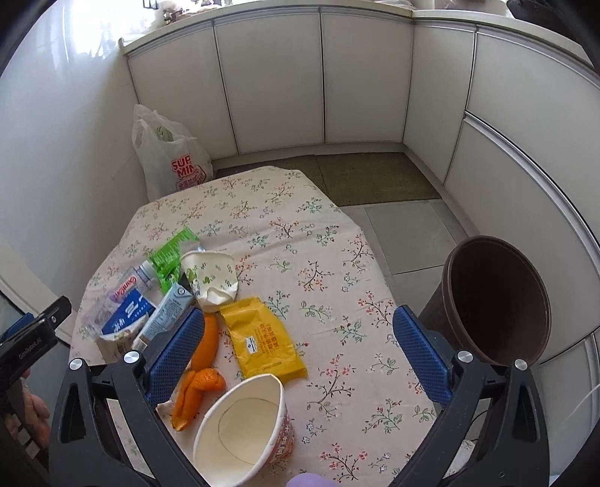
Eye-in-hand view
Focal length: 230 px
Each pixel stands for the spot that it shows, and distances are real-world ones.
How far is the spot at (354,168) located from the spot at (322,259)?
around 29.9 in

How far is the spot at (304,127) located from the spot at (405,281)?
around 29.7 in

How far is the spot at (322,48) located from the spot at (195,127)?
around 24.8 in

Find which of the spot at (304,127) and the spot at (322,48) lies farther from the camera.
the spot at (304,127)

Compute the depth of the spot at (354,168) in camera coordinates.
around 39.2 in

Check: the spot at (405,281) nearer than 10 in to camera? Yes or no?
no

Along the viewing direction, how far away is the spot at (195,127)?
around 33.3 in

